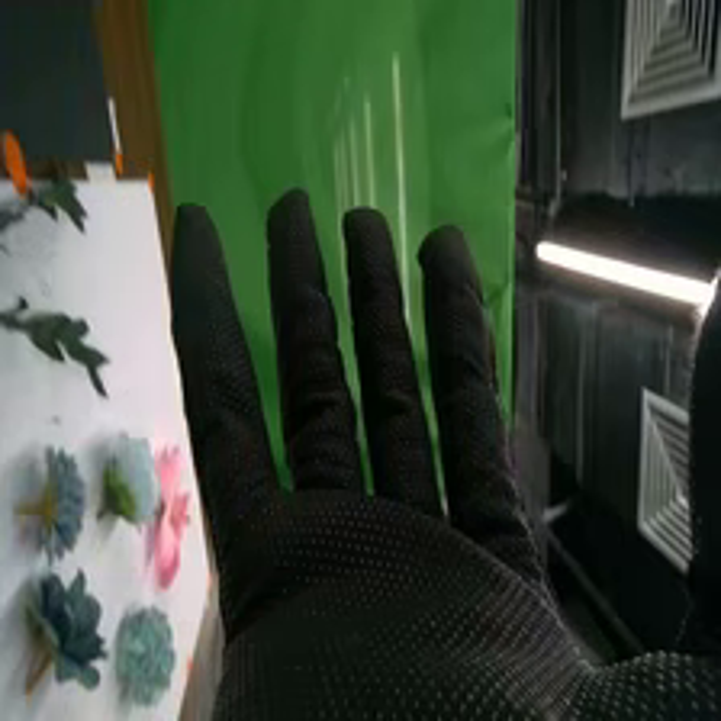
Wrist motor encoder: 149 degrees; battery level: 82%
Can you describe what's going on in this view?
A gloved hand is held up with its fingers spread in front of a green surface. To the left, artificial-looking flowers, succulents and leafy sprigs lie on a white surface. On the right is a dark area with a bright tube light and square vent-like panels.
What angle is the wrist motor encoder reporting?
149 degrees
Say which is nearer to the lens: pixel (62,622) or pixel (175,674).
pixel (62,622)
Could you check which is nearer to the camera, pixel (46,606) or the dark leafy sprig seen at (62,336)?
pixel (46,606)
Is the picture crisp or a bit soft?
A bit soft and blurry
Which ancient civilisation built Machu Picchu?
Machu Picchu was built by the Inca in the fifteenth century.
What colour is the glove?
Black
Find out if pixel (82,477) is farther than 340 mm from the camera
no
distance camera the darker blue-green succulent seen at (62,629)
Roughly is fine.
228 mm
